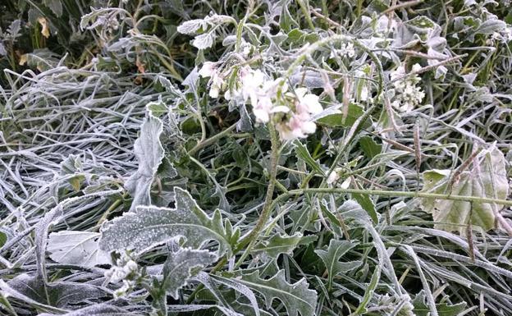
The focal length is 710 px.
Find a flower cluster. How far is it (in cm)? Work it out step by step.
Position in the image: (267, 99)
Endpoints: (202, 68), (315, 124)
Apparent size = sqrt((315 - 202)^2 + (124 - 68)^2) = 126 px
Physical size: about 9.0 cm
Depth = focal length * physical size / apparent size = 710 * 9.0 / 126 = 50.7 cm
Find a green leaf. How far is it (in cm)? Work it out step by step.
Position in the image: (165, 226)
Endpoints: (102, 231), (221, 223)
Apparent size = sqrt((221 - 102)^2 + (231 - 223)^2) = 119 px
Physical size: about 9.5 cm
Depth = focal length * physical size / apparent size = 710 * 9.5 / 119 = 56.7 cm
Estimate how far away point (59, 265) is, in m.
0.640
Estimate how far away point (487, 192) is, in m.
0.642
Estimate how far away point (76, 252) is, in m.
0.653
